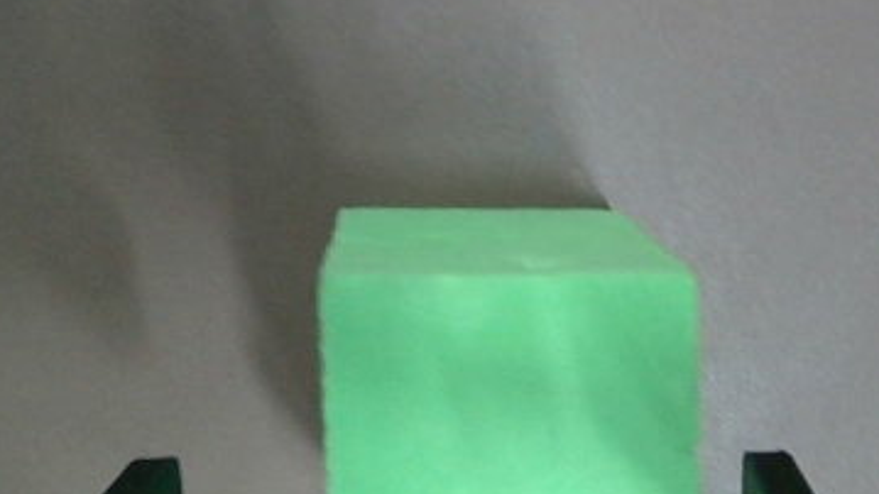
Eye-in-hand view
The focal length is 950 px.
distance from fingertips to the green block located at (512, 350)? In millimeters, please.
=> About 32 mm straight-line.
